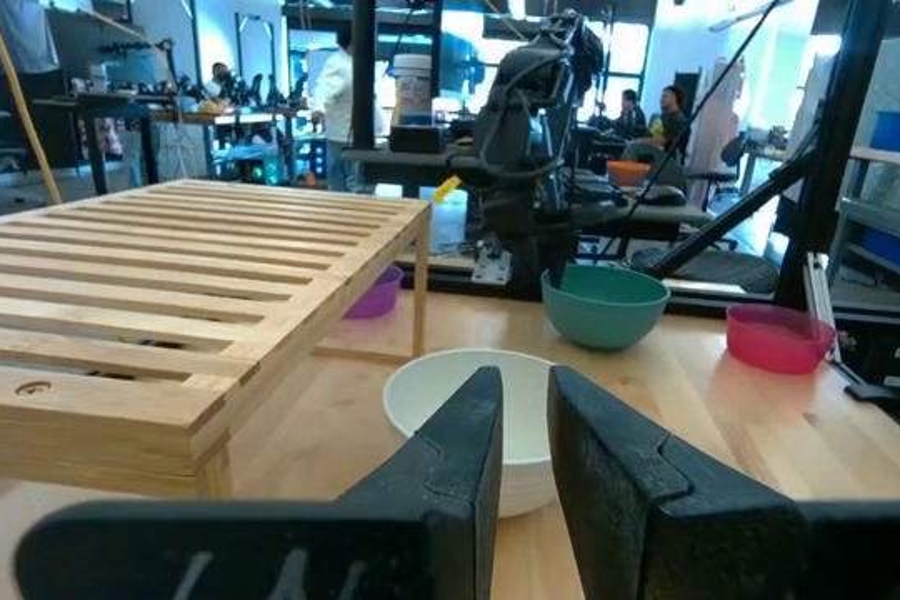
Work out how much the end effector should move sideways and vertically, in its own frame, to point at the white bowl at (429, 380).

Left: 4.9 centimeters, down: 14.0 centimeters

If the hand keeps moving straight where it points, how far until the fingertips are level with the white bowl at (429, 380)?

Roughly 27.2 centimeters

